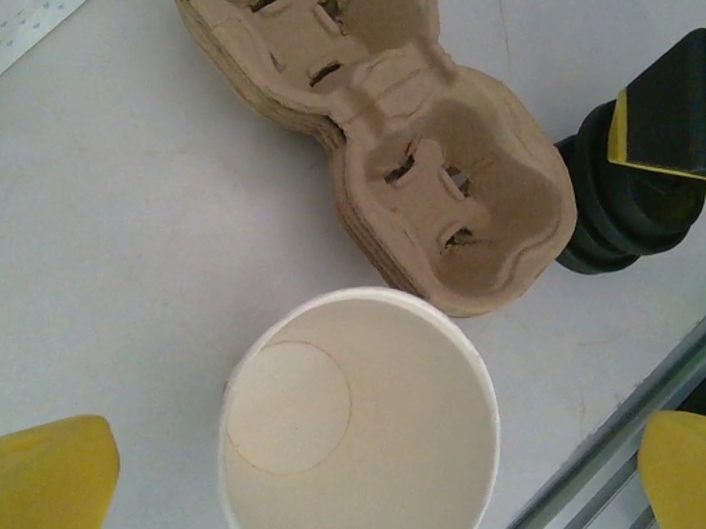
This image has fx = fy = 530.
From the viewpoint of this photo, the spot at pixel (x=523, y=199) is 265 mm away.
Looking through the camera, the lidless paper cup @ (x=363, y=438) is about 242 mm away.
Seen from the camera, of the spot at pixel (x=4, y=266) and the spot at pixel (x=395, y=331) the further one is the spot at pixel (x=4, y=266).
